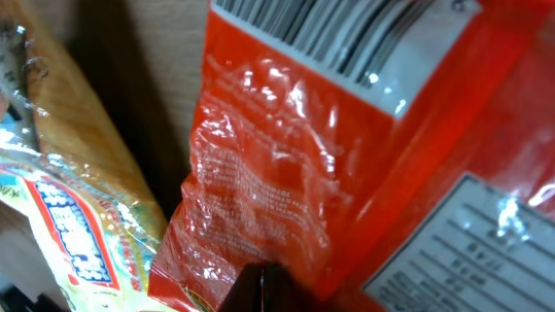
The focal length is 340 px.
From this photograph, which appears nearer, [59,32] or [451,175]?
[451,175]

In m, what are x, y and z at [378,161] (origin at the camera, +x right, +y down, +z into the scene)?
(0.020, 0.001, 0.067)

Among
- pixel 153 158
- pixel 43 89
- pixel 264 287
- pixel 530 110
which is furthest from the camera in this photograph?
pixel 153 158

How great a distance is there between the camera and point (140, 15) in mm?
113

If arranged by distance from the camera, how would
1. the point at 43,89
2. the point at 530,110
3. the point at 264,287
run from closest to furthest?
1. the point at 530,110
2. the point at 264,287
3. the point at 43,89

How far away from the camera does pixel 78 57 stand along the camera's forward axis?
141mm

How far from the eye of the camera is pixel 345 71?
0.064 m

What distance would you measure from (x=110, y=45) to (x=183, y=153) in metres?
0.051

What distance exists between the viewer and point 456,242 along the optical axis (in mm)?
64

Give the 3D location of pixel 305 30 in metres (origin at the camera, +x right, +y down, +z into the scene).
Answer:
(0.005, -0.025, 0.066)

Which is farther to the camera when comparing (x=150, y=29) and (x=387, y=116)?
(x=150, y=29)

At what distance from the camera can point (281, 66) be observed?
0.071 meters

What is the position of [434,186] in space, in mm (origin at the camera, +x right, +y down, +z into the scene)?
(29, 6, 64)

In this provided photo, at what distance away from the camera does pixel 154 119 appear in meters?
0.132

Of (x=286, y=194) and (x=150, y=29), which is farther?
(x=150, y=29)

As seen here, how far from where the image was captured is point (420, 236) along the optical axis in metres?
0.067

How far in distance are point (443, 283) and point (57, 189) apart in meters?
0.161

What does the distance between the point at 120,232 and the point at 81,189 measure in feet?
0.080

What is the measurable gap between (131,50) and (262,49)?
74 mm

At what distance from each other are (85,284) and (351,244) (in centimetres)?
16.8

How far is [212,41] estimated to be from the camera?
0.079m

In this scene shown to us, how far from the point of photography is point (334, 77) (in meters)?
0.066

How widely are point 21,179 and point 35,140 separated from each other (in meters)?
0.061
